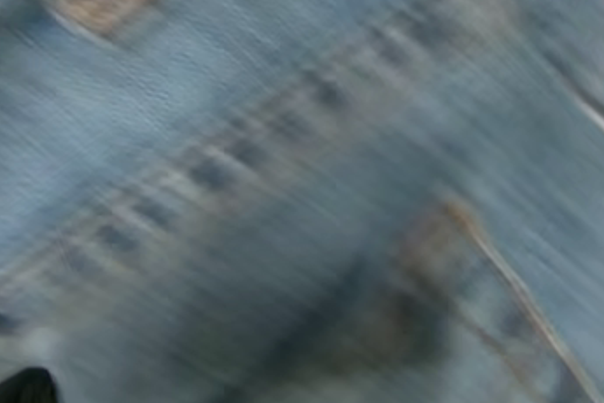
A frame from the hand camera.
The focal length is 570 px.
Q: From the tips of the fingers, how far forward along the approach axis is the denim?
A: 38 mm
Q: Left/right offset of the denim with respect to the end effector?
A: left: 17 mm
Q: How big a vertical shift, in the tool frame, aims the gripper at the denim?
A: up: 29 mm
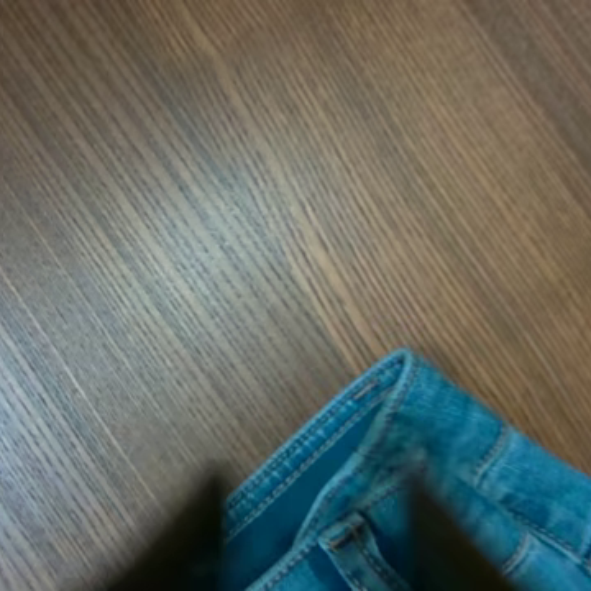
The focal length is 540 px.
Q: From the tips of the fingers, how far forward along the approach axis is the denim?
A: 46 mm
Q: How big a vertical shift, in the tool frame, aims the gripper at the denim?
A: down: 58 mm
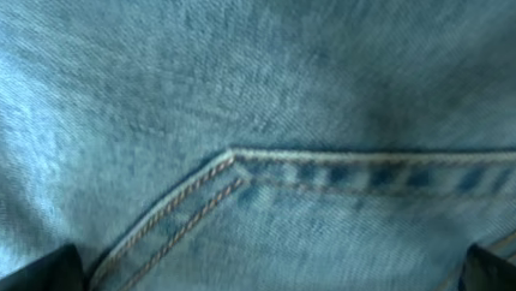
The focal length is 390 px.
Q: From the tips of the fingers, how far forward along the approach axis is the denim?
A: 14 mm
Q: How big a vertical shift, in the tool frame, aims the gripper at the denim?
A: up: 50 mm
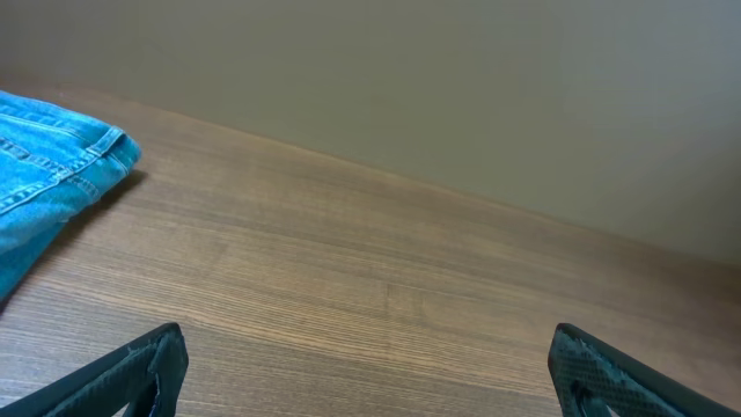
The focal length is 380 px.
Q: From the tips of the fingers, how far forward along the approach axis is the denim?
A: 236 mm
